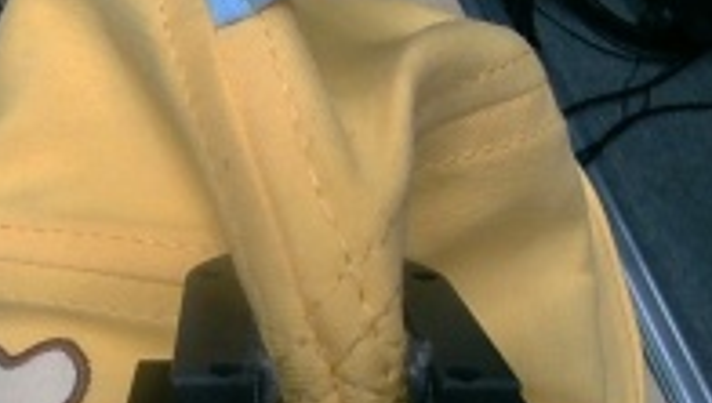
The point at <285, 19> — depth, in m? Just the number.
0.096

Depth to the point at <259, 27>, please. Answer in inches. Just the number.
3.7

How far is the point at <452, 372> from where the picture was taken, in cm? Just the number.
8.2

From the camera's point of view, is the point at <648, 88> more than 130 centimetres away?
yes

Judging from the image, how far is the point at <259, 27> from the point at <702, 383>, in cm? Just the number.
143.4

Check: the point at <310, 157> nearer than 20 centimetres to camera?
yes

